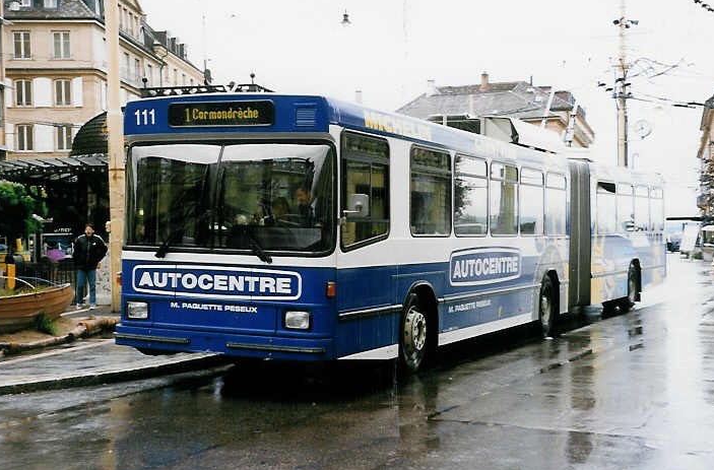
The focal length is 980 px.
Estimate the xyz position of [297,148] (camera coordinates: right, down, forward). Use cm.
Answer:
(-58, -83, 943)

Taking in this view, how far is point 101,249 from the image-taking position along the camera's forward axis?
19.5 metres

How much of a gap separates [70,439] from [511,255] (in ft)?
25.6

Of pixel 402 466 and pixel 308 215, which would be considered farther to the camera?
pixel 308 215

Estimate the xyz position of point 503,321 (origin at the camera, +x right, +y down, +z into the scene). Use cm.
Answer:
(205, 121, 1380)

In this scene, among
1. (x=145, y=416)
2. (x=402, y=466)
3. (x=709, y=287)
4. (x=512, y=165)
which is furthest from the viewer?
(x=709, y=287)

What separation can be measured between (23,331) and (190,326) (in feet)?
16.4

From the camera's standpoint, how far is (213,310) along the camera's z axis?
966 cm

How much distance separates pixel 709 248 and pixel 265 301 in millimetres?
50484

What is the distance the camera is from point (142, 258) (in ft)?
32.9

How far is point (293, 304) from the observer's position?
9.34 meters

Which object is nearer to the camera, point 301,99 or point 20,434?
point 20,434

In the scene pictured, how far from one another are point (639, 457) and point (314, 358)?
10.8ft

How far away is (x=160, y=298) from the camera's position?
32.6ft

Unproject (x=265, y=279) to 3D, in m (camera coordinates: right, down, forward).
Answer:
(-0.88, 0.43, 9.40)

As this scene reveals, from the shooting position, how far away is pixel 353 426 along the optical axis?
831cm

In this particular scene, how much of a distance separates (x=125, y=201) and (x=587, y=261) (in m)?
10.1

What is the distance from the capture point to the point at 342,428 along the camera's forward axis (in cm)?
821

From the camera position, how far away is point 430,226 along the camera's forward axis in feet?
37.3

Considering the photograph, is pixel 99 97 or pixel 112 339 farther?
pixel 99 97

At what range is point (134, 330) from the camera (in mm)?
10056

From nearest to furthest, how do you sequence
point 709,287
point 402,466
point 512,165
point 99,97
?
point 402,466
point 512,165
point 709,287
point 99,97

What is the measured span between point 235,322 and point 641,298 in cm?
1589
